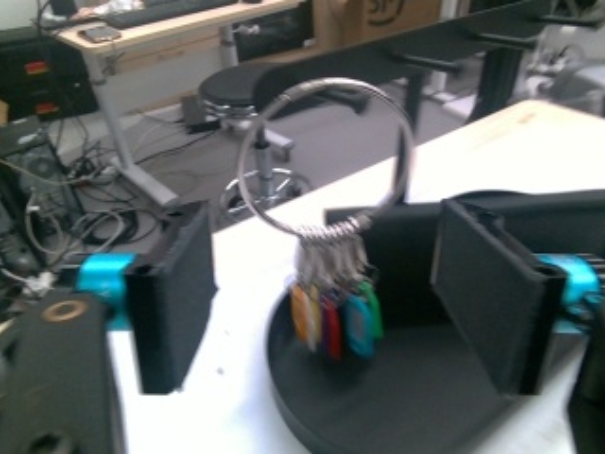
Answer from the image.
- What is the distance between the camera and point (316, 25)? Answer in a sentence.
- Point (316, 25) is at a depth of 2.59 m.
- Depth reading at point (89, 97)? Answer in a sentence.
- Point (89, 97) has a depth from the camera of 2.32 m.
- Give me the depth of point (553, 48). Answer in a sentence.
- In camera coordinates, point (553, 48) has a depth of 2.56 m.
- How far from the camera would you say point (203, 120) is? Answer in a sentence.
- Along the camera's viewing axis, point (203, 120) is 2.10 m out.
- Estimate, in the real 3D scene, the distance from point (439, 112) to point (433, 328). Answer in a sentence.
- The 3D distance between point (439, 112) and point (433, 328) comes to 2.01 m.
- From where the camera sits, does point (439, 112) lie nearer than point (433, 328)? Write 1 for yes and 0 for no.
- 0
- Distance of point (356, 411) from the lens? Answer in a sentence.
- The depth of point (356, 411) is 0.26 m.
